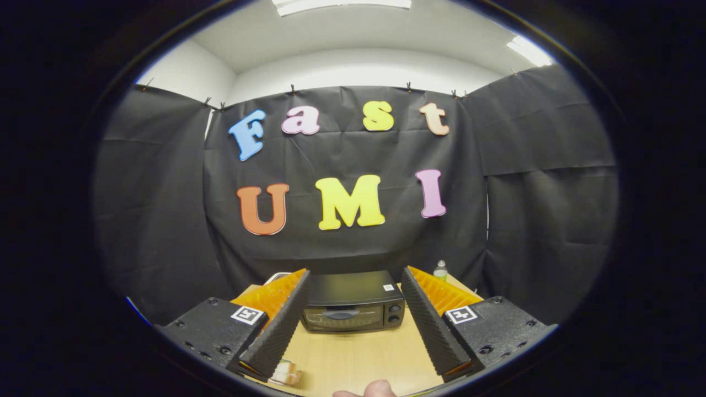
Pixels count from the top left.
- point column 420, row 151 observed depth: 38.5 in
- point column 262, row 127-point column 406, row 100 closer to camera: point column 262, row 127
- range to point column 442, row 167: 37.8 in
- measured depth of point column 220, row 209: 30.5 in
